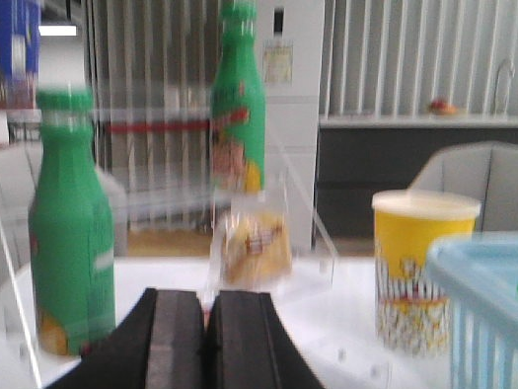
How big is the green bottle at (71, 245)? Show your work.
True size ≈ 20.3 cm
Edges: (67, 90), (74, 354)
Size in the image = √((74 − 67)² + (354 − 90)²) = 264 px
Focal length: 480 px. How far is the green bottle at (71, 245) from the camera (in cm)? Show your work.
Distance from the camera = focal length × true size ÷ size in the image = 480 × 20.3 ÷ 264 = 36.9 cm
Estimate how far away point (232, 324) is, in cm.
9.9
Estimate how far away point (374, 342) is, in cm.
63.1
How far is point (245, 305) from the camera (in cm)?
10.7
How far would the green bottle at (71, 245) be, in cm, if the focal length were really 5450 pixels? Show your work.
Distance from the camera = focal length × true size ÷ size in the image = 5450 × 20.3 ÷ 264 = 419.1 cm
